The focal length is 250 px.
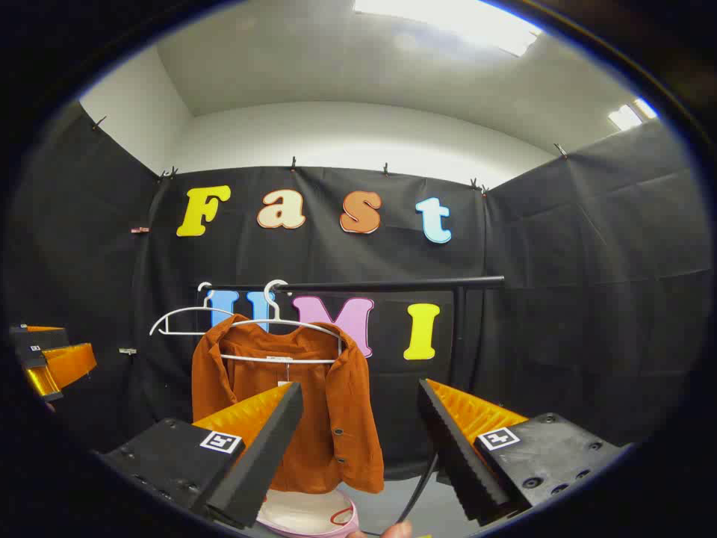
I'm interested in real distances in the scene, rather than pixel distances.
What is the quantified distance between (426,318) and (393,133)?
180.9 cm

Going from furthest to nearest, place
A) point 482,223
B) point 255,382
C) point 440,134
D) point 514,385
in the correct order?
point 440,134
point 482,223
point 514,385
point 255,382

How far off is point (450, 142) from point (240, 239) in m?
2.054

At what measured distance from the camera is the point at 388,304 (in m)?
1.017

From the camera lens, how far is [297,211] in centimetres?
109.3

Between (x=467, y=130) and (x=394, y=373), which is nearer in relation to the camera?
(x=394, y=373)

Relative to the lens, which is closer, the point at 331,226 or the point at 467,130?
the point at 331,226

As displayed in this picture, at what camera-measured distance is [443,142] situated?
1.835m

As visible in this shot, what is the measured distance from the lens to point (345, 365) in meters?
0.458

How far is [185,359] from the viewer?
2.662 ft

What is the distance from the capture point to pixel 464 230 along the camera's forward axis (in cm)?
123.6

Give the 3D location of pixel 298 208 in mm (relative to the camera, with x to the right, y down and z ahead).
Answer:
(-290, -336, 1099)

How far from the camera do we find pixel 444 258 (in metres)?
1.153

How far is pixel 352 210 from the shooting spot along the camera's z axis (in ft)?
3.757

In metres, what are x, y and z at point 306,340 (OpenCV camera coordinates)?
(-0.112, 0.173, 0.484)

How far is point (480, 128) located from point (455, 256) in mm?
2247

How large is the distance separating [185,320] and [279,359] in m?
0.732

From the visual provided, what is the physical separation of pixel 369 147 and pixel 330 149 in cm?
32.3

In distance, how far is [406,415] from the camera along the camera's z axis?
91.1 centimetres

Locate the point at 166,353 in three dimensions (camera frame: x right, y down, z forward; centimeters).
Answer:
(-89.8, 43.6, 77.7)

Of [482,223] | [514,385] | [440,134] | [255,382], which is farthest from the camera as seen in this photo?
[440,134]

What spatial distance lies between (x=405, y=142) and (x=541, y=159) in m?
2.270

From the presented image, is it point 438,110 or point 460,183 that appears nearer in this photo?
point 460,183
